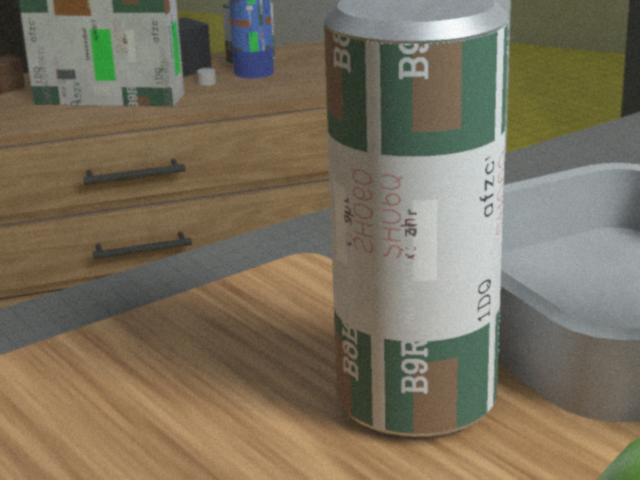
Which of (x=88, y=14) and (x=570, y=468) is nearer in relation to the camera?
(x=570, y=468)

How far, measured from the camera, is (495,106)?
33.4 centimetres

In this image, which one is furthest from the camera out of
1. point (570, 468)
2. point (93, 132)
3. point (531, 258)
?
point (93, 132)

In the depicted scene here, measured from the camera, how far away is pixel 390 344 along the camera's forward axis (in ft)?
1.17

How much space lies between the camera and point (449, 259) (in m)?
0.34

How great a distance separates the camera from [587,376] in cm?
37.4

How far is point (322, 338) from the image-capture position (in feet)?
1.42

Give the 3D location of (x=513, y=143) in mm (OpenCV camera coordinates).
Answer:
(504, -251, 3054)

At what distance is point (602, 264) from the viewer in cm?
47.6

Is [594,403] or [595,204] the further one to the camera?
[595,204]

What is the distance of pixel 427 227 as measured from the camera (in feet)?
1.11

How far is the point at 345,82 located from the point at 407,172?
31mm

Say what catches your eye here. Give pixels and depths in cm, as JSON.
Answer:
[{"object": "can", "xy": [416, 209], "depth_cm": 33.5}]

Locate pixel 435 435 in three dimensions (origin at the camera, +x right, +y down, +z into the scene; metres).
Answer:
(0.036, 0.061, 0.367)

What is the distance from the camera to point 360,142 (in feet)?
1.09

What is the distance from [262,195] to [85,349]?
122.0cm

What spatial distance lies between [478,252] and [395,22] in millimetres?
74

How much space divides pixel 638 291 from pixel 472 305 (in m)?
0.13
